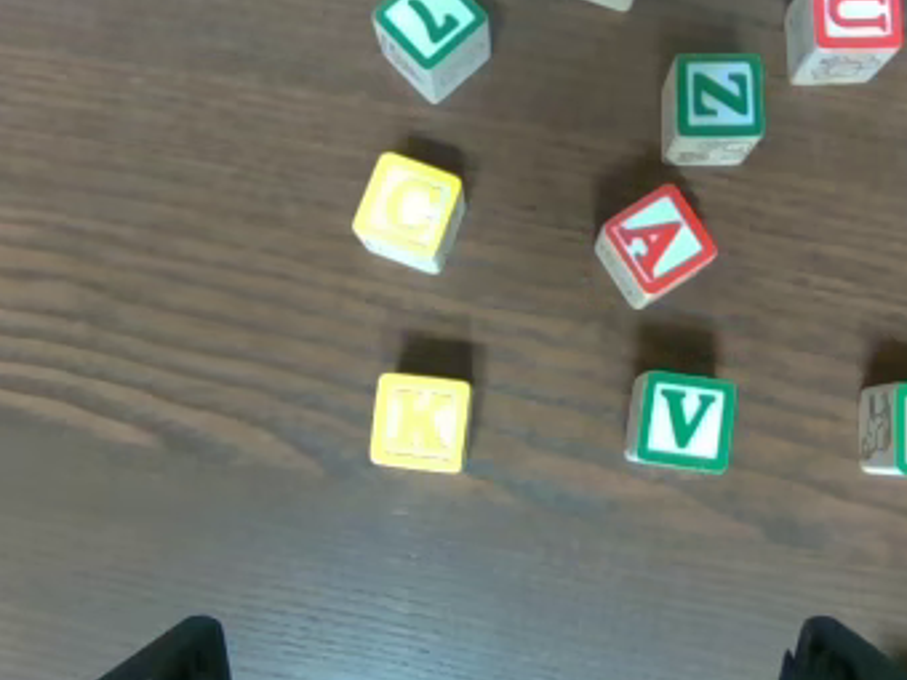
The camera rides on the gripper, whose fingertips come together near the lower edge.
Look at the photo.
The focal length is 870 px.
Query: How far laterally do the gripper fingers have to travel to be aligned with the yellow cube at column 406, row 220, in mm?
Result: 31 left
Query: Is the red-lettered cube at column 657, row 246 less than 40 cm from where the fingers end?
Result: yes
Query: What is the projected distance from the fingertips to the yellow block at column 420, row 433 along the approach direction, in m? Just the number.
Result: 0.174
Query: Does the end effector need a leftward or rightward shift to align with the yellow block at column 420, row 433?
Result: left
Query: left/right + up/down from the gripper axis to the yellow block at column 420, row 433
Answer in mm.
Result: 26 left, 74 down
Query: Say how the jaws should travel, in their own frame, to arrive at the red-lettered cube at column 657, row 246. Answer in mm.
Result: 53 right, 20 down, 206 forward
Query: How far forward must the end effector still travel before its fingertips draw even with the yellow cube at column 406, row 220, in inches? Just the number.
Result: 8.4
